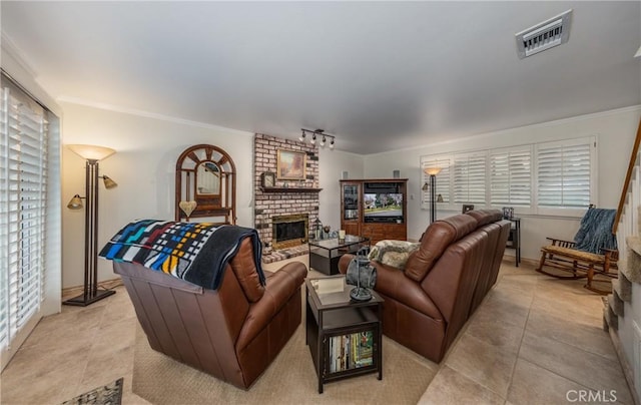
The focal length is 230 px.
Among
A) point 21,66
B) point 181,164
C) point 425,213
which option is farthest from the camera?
point 425,213

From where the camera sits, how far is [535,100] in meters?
2.78

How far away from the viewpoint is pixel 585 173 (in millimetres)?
3357

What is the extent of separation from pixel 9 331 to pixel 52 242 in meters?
0.90

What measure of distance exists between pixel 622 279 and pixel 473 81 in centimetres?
195

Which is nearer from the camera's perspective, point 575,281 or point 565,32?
point 565,32

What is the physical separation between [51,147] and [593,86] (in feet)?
18.2

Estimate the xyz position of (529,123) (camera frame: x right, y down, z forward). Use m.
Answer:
(3.30, -1.24, 3.67)

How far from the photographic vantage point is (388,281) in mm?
1804

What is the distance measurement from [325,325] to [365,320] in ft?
0.86

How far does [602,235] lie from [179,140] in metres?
5.80

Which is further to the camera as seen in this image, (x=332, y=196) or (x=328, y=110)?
(x=332, y=196)

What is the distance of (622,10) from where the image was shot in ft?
4.72

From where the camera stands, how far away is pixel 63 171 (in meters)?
2.65

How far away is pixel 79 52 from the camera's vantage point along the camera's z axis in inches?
72.6

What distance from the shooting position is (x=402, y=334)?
5.80 ft

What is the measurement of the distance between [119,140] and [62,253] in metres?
1.47

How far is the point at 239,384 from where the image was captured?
139cm

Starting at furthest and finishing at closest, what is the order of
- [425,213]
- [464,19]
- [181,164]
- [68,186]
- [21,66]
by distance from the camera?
1. [425,213]
2. [181,164]
3. [68,186]
4. [21,66]
5. [464,19]

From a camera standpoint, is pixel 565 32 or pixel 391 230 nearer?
pixel 565 32

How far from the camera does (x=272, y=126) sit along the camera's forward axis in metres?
3.83

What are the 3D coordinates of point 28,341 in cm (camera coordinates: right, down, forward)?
(-233, 110, 185)

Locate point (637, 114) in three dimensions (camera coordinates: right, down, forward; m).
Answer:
(4.03, -1.11, 2.95)
